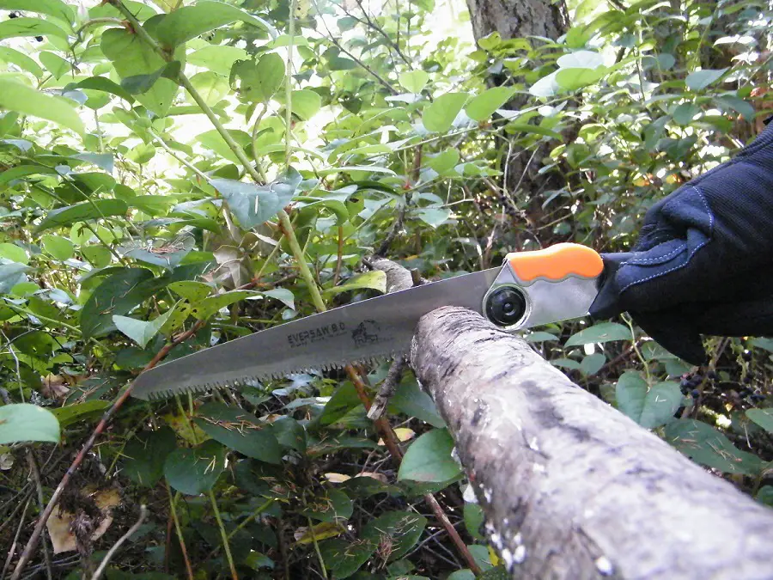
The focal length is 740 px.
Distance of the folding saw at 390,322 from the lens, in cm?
44.1 centimetres
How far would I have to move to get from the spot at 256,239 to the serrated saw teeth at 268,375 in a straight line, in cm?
8.7 centimetres
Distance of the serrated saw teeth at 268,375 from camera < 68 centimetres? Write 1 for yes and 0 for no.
1
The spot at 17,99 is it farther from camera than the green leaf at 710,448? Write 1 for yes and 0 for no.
0
